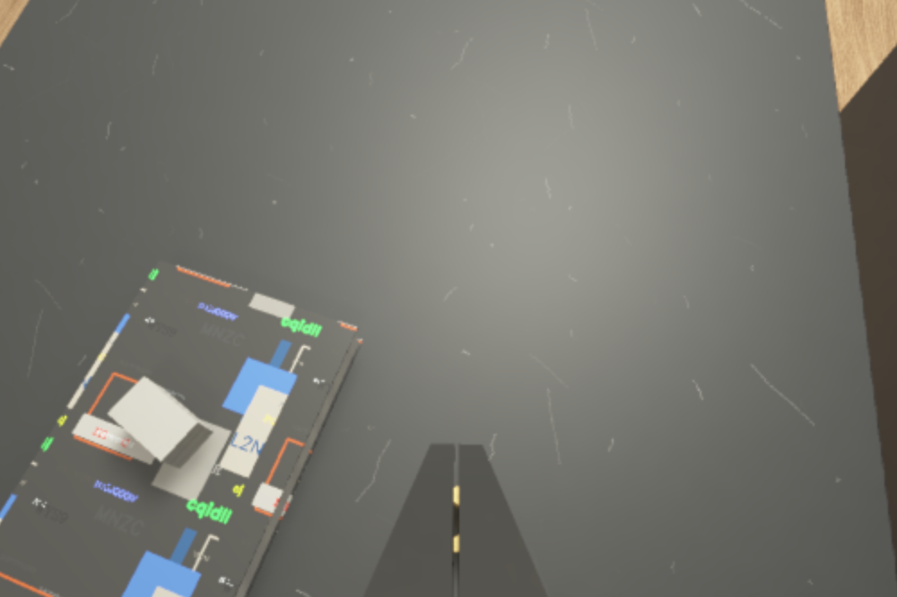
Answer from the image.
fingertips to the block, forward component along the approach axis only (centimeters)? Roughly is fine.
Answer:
Approximately 17 centimeters.
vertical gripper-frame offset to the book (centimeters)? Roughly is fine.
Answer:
12 centimeters down in the tool frame.
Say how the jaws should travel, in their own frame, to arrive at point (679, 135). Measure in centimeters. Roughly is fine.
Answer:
Estimate: 16 centimeters to the right, 8 centimeters up and 35 centimeters forward.
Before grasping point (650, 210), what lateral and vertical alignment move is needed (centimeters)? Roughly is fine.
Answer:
Move 13 centimeters to the right and 2 centimeters up to align with point (650, 210).
